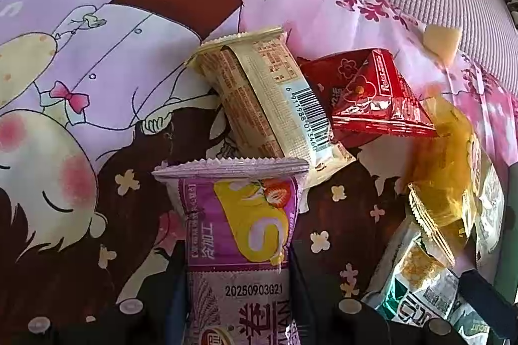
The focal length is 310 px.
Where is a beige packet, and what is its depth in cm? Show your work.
Location: (275, 114)
Opposite edges: (232, 131), (309, 85)
Size in the image = sqrt((309 - 232)^2 + (131 - 85)^2) = 90 px
Real size: about 4.5 cm
Distance = focal length * real size / size in the image = 310 * 4.5 / 90 = 15.5 cm
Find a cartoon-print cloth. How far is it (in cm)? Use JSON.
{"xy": [16, 144], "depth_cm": 14.0}
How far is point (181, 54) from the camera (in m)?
0.175
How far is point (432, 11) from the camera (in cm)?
28.5
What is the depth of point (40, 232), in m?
0.135
